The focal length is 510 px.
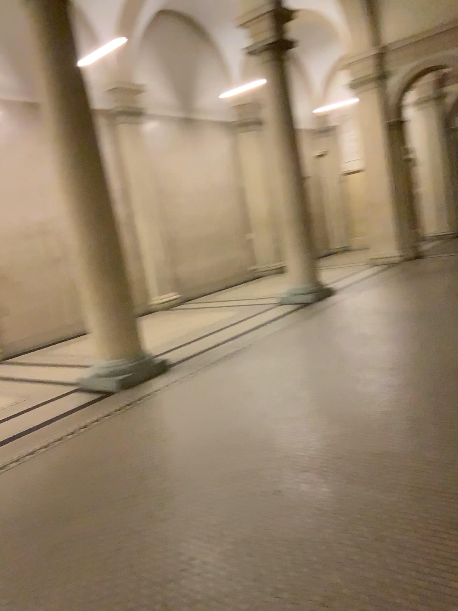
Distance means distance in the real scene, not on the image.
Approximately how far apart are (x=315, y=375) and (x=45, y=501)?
2449mm

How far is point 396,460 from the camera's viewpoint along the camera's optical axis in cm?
279

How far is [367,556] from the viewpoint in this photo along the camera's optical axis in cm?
208

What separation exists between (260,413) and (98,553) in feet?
5.71

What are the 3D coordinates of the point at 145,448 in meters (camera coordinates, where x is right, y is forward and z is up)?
(-0.58, 3.60, -1.06)

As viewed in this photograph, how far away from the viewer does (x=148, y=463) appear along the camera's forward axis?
11.0ft

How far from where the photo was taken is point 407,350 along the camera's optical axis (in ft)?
15.3

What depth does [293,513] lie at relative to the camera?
8.09 feet

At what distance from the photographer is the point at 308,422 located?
353 cm

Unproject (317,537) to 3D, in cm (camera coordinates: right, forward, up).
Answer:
(40, 225, -106)

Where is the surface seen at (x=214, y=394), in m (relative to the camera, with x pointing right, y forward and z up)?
(-0.12, 4.57, -0.86)

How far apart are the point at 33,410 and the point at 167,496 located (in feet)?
8.38

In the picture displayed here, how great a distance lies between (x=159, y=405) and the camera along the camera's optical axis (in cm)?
452

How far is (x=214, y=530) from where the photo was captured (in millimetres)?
2447

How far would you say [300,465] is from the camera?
2.93 meters

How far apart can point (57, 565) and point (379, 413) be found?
2.18 meters
